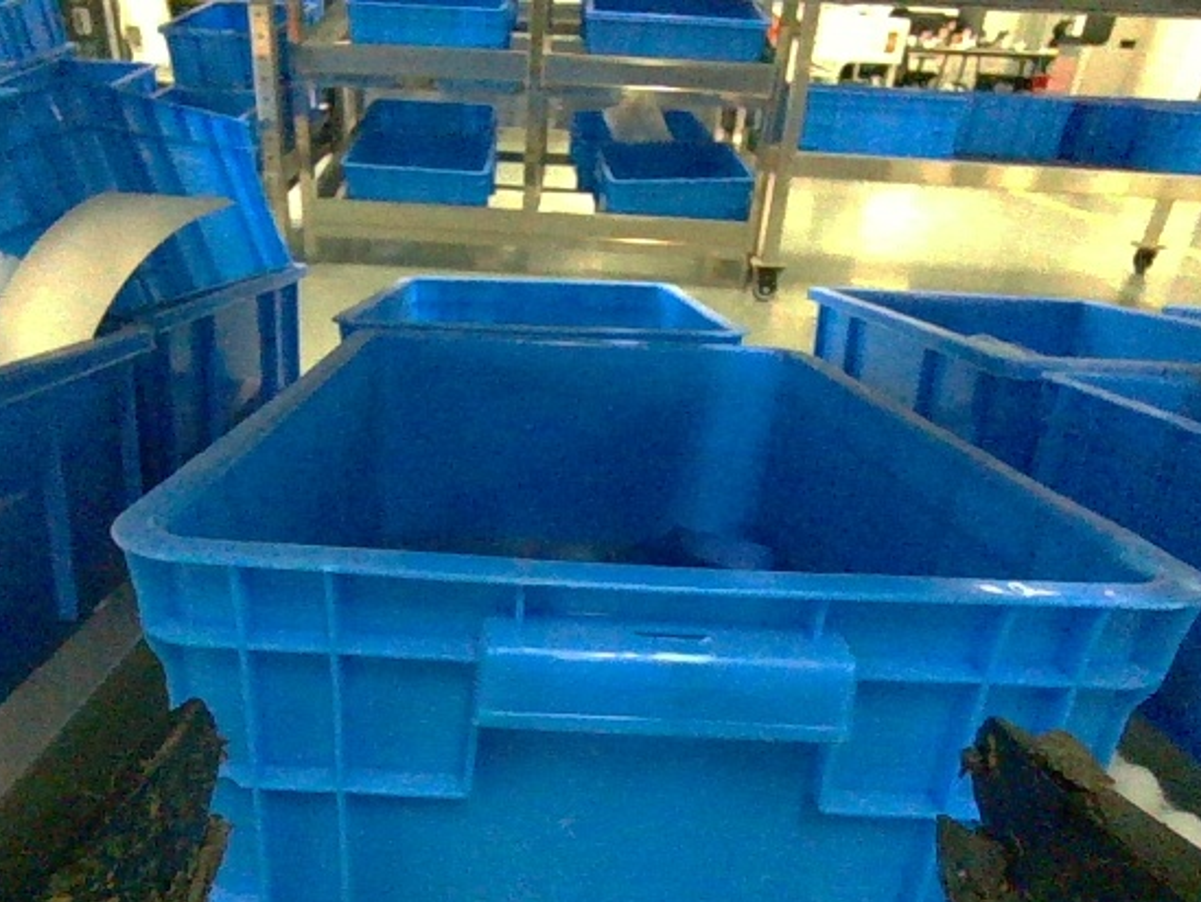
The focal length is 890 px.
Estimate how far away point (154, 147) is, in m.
0.701
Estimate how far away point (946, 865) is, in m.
0.102
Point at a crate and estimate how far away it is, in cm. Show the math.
Position in the image: (460, 710)
Endpoints: (156, 650), (1155, 685)
Span in the image = √((1155 - 156)² + (685 - 650)²) = 1000 px
Actual span ≈ 28.6 cm
Depth = focal length · actual span / span in the image = 890 · 28.6 / 1000 = 25.5 cm
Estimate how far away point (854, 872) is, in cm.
28.2
